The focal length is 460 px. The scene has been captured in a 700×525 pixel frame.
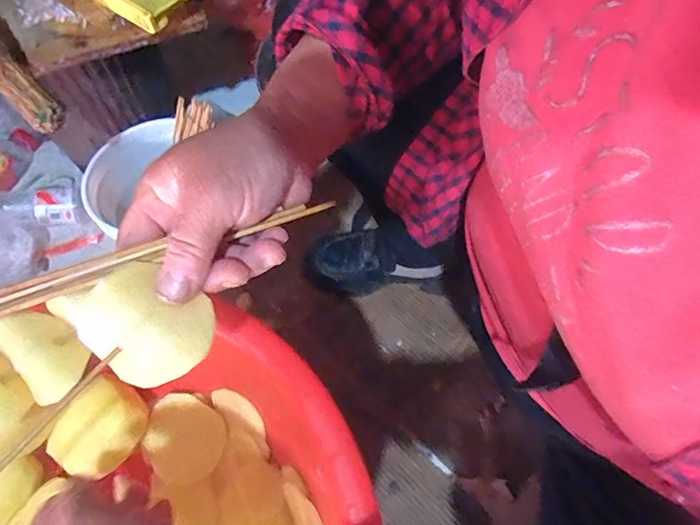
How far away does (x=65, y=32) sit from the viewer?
50.6cm

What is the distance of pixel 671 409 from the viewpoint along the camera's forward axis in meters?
0.153

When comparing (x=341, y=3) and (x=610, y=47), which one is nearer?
(x=610, y=47)

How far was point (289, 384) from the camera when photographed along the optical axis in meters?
0.299

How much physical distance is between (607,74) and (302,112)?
0.502ft

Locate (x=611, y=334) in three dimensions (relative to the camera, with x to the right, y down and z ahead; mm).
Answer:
(88, 24, 161)

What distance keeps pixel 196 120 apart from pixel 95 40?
14.2 cm

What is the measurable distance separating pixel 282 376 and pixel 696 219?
0.763 feet

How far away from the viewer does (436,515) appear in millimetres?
566

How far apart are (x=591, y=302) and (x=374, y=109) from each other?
0.566ft

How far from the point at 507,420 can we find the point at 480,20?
518 millimetres

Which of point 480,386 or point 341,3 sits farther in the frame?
point 480,386

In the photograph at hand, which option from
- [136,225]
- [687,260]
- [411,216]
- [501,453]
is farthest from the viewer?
[501,453]

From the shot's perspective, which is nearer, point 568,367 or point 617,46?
point 617,46

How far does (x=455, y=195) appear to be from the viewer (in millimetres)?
337

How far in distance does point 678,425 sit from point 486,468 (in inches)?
18.83

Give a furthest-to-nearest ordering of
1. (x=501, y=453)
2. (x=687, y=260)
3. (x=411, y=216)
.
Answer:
1. (x=501, y=453)
2. (x=411, y=216)
3. (x=687, y=260)

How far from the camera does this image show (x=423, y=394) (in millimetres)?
640

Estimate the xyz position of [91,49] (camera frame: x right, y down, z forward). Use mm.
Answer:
(-303, -251, 523)

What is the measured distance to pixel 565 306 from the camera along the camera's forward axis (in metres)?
0.189

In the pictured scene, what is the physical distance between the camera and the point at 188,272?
234 mm

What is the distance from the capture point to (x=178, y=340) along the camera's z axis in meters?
0.235

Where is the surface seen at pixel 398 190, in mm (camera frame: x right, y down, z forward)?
(42, -63, 402)
